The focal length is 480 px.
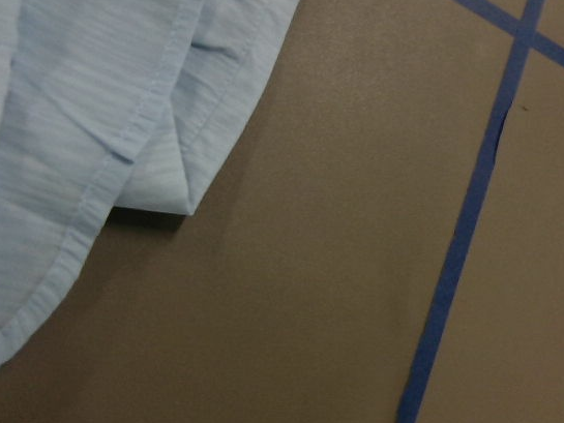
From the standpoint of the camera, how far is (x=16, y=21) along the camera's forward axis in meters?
0.171

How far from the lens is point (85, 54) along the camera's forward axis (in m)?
0.175

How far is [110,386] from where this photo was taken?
0.167 meters

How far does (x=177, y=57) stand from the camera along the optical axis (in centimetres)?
18.5

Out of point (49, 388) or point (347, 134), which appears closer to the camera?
point (49, 388)

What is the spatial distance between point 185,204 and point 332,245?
63 mm

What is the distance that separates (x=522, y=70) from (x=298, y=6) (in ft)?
0.384

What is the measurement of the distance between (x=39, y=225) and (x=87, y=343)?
0.143ft

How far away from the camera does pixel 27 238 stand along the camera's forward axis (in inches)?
6.42

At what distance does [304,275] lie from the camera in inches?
7.55

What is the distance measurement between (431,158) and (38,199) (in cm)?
15.9

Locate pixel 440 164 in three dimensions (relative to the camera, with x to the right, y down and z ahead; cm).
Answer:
(7.2, -2.1, 21.6)

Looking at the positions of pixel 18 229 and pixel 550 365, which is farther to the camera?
pixel 550 365

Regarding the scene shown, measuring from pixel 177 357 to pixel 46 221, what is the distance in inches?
2.59

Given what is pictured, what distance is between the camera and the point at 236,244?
18.6cm

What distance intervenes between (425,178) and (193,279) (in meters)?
0.111

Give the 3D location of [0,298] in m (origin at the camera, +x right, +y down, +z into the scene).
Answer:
(-0.093, 0.029, 0.160)

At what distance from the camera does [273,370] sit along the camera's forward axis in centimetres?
18.3

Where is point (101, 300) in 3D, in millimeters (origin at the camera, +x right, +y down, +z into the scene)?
(-64, 32, 170)

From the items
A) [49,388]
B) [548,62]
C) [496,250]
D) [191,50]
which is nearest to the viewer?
[49,388]

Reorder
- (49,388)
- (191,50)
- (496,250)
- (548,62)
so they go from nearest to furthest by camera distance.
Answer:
(49,388), (191,50), (496,250), (548,62)

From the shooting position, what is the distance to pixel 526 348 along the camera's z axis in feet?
0.707

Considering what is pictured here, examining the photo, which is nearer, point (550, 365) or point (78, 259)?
point (78, 259)
